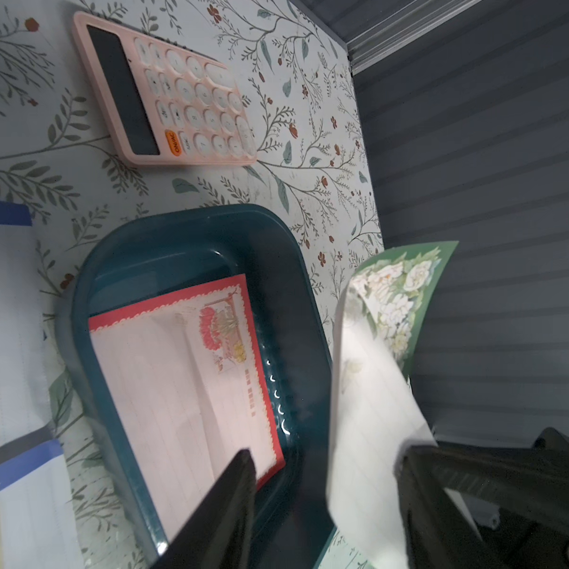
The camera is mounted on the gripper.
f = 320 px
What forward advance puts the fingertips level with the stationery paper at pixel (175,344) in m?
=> Roughly 0.120 metres.
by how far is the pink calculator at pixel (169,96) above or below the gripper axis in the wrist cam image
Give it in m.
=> Up 0.098 metres.
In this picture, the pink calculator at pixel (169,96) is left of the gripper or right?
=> Left.
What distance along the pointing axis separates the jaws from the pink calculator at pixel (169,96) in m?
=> Roughly 0.206 metres.
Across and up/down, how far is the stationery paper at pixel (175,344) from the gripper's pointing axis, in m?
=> Left 0.105 metres, then down 0.049 metres.
